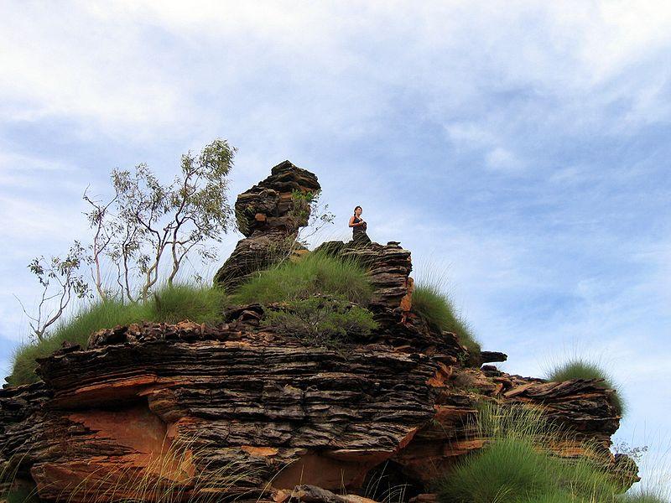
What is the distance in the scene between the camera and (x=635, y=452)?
14688 millimetres

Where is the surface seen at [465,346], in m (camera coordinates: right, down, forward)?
(2.93, 2.16, 15.22)

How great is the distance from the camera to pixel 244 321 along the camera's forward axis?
1237 cm

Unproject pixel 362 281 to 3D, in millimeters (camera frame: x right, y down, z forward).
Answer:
(575, 628, 14172)

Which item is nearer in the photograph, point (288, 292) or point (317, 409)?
point (317, 409)

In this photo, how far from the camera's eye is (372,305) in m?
13.4

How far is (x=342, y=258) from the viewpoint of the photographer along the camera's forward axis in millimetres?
15422

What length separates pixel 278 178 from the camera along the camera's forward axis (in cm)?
1892

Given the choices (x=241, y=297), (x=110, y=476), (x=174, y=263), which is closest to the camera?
(x=110, y=476)

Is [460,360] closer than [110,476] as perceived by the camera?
No

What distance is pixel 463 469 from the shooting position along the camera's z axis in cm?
1139

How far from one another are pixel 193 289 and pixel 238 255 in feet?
10.2

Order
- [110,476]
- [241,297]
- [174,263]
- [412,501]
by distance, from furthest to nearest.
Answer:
[174,263] > [241,297] > [412,501] > [110,476]

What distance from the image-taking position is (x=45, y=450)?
1059cm

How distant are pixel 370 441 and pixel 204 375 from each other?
274 centimetres

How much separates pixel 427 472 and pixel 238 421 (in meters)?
4.13

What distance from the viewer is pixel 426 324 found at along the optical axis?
47.9 ft

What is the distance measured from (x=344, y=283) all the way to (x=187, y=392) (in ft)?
15.5

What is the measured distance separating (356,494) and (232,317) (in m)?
3.91

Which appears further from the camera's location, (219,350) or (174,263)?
(174,263)

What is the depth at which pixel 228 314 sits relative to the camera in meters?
12.6

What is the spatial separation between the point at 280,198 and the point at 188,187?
4711 mm

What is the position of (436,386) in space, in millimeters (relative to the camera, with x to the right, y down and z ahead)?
(1864, 2482, 12391)
